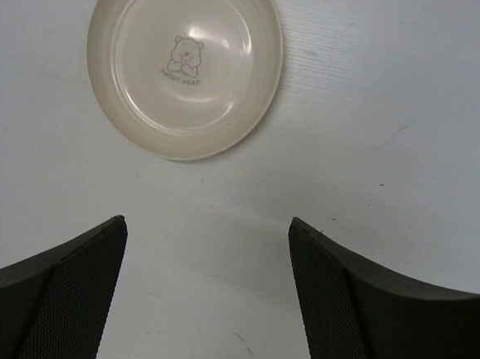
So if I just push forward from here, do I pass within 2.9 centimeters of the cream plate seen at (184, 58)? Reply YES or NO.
NO.
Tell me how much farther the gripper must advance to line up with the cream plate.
22.7 centimeters.
